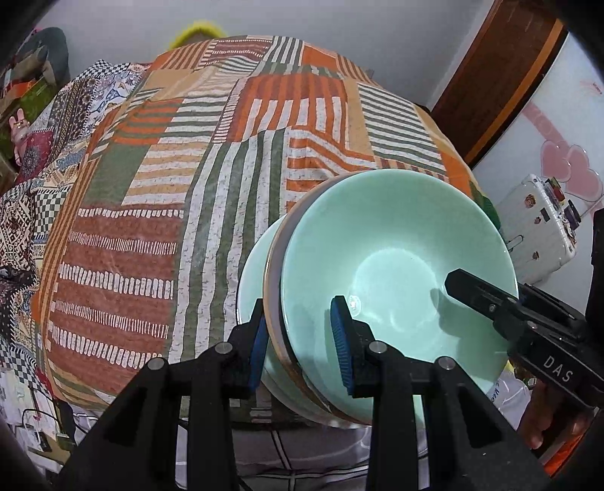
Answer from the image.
1. Find the depth of the surface at 411,96.
68.5 inches
2. Find the depth of the surface at 368,63.
53.2 inches
3. Find the depth of the surface at 275,323.
3.7 inches
4. Find the depth of the surface at 447,76.
57.1 inches
5. Find the depth of the surface at 348,125.
11.6 inches
6. Find the depth of the surface at 133,340.
5.8 inches
7. From this vantage point, how far off is the surface at 122,343?
5.5 inches
